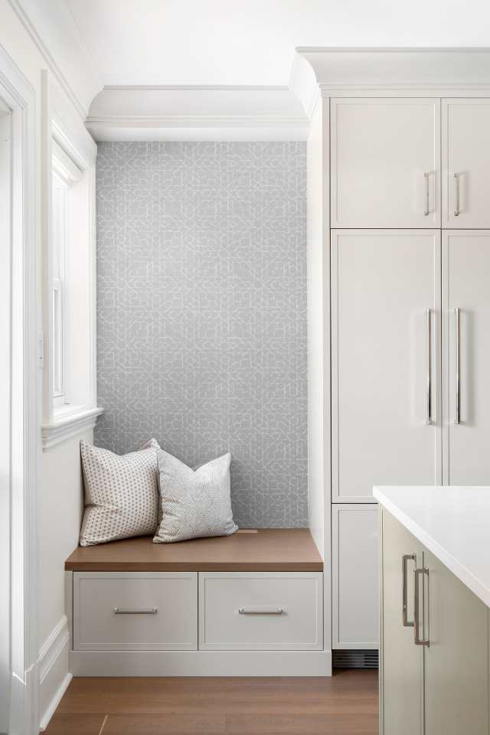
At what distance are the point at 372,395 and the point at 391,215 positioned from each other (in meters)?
0.77

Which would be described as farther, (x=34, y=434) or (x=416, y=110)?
(x=416, y=110)

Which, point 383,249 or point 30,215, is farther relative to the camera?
point 383,249

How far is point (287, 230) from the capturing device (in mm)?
3316

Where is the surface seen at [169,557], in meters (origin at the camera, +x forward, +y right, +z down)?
(2.77, -0.32, 0.82)

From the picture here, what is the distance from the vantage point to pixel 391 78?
8.99 ft

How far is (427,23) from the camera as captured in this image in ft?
8.13

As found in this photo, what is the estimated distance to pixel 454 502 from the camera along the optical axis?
175 cm

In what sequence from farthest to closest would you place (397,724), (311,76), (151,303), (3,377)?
1. (151,303)
2. (311,76)
3. (3,377)
4. (397,724)

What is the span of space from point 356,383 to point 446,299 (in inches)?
20.7

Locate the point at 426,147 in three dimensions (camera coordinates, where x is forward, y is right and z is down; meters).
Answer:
(2.76, 0.78, -0.94)

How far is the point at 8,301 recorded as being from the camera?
6.98ft

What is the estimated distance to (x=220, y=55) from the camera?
273cm

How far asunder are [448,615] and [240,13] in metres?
2.17

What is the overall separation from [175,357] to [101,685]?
153 cm

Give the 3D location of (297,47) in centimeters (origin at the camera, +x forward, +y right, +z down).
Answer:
(265, 22, -132)

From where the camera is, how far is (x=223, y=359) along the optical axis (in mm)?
3314

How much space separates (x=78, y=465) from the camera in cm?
294

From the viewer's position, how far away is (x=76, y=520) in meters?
2.92

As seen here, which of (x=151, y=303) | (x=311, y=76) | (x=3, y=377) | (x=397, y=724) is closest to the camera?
(x=397, y=724)

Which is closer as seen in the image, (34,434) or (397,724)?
(397,724)

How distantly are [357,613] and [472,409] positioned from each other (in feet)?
3.28

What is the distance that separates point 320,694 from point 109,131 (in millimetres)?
2683
